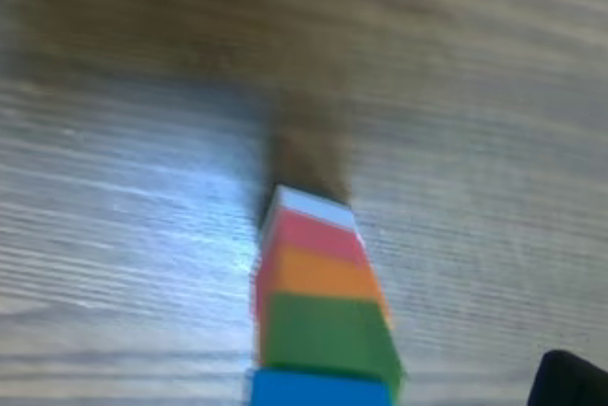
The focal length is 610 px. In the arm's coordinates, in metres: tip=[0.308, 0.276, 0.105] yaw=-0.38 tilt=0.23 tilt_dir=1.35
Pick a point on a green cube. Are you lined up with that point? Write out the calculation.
Green cube: pixel (326, 338)
Going straight down, the gripper lands at: (247, 195)
Gap right in the picture ≈ 0.019 m
Gap up in the picture ≈ -0.007 m
Picture right, in the arm's axes = (cos(yaw), sin(yaw)) = (cos(-0.38), sin(-0.38)) = (0.929, -0.371)
Picture up, in the arm's axes = (-sin(yaw), cos(yaw)) = (0.371, 0.929)
Move = gap right × picture right + gap up × picture up = 0.019 × (0.929, -0.371) + (-0.007) × (0.371, 0.929) = (0.015, -0.014) m
Goal = tip + move = (0.308, 0.276) + (0.015, -0.014) = (0.323, 0.262) m
Length of the move = √(0.015² + (-0.014)²) = 0.021 m
Lined up (within 0.02 m)? 0.021 ≥ 0.02, so no
